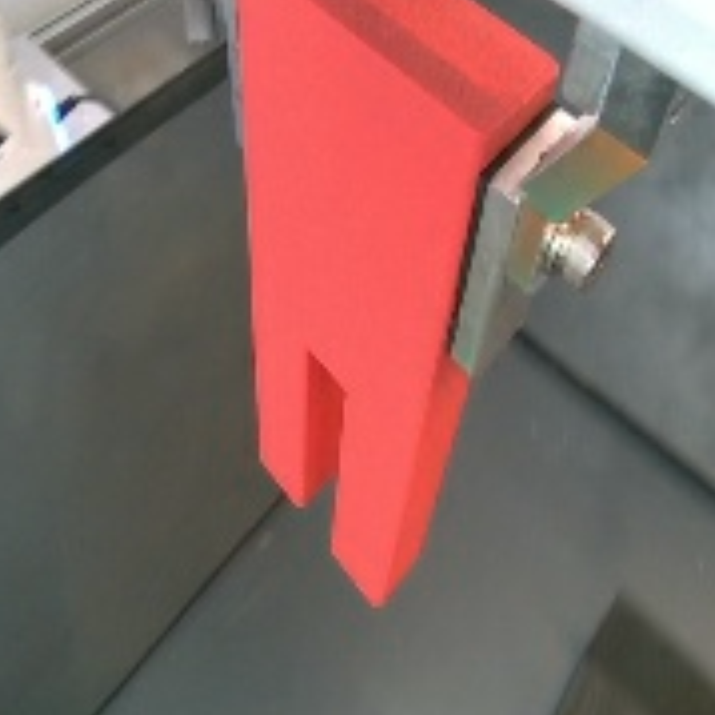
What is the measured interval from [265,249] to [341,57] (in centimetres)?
6.0

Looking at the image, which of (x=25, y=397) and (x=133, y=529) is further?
(x=133, y=529)

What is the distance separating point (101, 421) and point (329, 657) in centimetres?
18.6

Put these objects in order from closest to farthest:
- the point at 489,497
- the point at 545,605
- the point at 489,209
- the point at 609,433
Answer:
1. the point at 489,209
2. the point at 545,605
3. the point at 489,497
4. the point at 609,433

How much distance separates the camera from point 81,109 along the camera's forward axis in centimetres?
60.1

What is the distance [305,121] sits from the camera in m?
0.135

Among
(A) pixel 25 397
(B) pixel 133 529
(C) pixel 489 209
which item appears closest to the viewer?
(C) pixel 489 209

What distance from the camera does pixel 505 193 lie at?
107 millimetres

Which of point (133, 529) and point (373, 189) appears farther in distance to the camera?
point (133, 529)

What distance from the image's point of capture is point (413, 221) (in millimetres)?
125

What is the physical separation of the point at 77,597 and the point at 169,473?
0.078m

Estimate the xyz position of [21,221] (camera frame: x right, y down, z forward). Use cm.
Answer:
(-20.1, -6.1, 36.3)

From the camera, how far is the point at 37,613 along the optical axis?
0.361m

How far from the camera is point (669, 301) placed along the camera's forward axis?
48.5 centimetres

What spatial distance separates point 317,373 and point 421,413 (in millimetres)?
50

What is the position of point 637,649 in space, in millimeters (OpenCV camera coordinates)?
(173, 136, 397)

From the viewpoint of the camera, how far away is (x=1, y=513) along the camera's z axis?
34.9cm

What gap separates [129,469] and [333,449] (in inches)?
8.43

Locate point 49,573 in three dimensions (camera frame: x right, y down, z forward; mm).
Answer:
(-184, 97, 365)

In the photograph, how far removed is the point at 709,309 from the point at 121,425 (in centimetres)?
42.3

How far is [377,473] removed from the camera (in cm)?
18.0

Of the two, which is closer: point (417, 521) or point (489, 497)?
point (417, 521)

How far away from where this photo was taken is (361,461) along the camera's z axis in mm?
183
